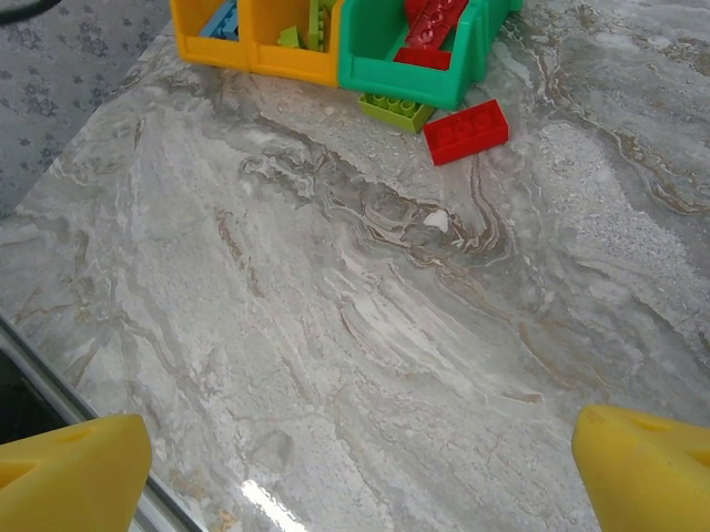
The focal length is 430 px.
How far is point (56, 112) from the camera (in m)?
0.62
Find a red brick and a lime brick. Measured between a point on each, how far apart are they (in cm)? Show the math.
Red brick: at (466, 131), depth: about 35.9 cm
Lime brick: at (396, 109), depth: about 39.7 cm
Difference in the image plane: about 6.3 cm
Depth difference = 39.7 - 35.9 = 3.8 cm
Distance = sqrt(difference in the image plane^2 + depth difference^2) = sqrt(6.3^2 + 3.8^2) = 7.4 cm
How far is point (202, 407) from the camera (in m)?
0.36
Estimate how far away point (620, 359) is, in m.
0.27
